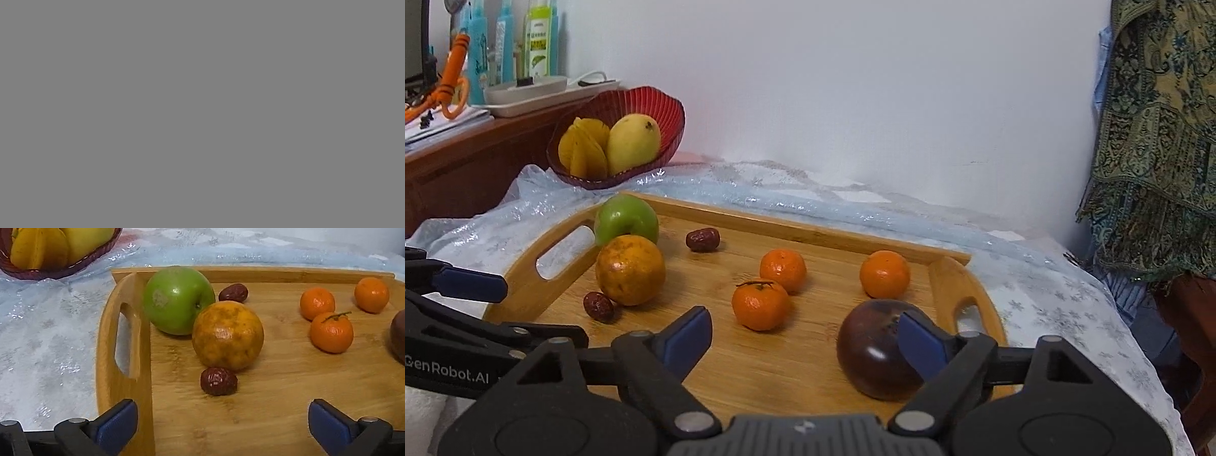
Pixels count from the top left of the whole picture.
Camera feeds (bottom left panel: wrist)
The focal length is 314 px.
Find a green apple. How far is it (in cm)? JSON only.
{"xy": [177, 299], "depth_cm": 23.9}
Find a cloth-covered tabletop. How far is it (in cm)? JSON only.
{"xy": [17, 348], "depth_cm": 24.8}
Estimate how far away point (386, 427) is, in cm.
8.8
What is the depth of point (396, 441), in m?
0.08
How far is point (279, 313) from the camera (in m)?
0.32
